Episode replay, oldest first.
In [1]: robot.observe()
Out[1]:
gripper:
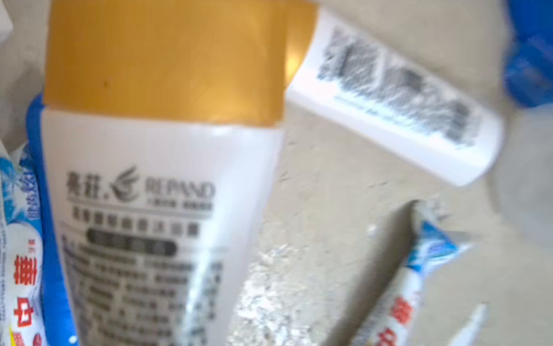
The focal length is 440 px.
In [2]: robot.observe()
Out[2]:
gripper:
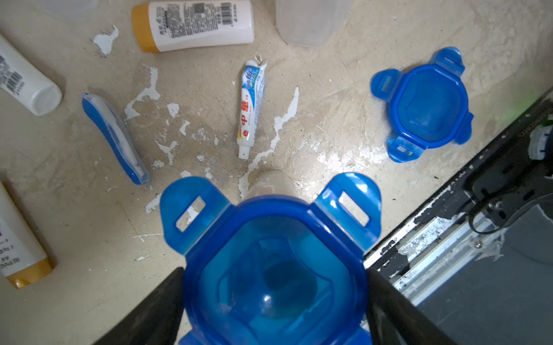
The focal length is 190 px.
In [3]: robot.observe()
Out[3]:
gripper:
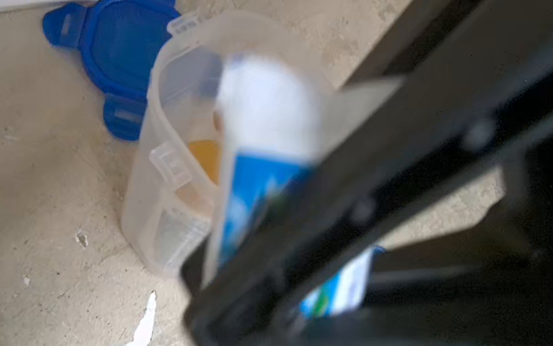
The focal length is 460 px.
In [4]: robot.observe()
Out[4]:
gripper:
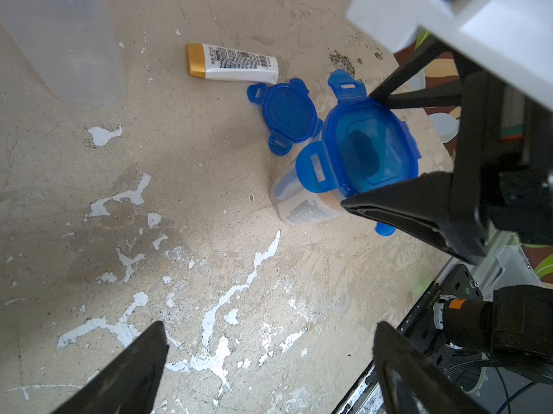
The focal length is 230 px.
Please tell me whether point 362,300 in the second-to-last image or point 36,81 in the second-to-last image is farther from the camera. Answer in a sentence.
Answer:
Point 36,81 in the second-to-last image is the more distant one.
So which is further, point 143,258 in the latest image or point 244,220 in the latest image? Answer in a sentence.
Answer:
Point 244,220 in the latest image lies farther out.
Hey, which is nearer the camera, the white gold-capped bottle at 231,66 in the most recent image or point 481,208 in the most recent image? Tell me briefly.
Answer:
Point 481,208 in the most recent image, it seems.
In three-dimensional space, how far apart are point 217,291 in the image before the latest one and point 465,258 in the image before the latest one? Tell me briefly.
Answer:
Around 4.9 cm, point to point.
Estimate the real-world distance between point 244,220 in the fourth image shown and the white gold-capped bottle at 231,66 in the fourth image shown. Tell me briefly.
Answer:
Roughly 18.3 cm in a straight line.
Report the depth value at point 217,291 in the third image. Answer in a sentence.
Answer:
It's roughly 6.4 cm from the lens.
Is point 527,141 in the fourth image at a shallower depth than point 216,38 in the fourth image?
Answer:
yep
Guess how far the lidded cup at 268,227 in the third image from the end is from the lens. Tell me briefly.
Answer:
8.5 cm from the camera.
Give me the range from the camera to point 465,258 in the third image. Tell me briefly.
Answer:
8.8 cm or so.
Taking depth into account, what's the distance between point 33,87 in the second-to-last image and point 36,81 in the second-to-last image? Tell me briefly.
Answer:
Around 0.5 cm, point to point.
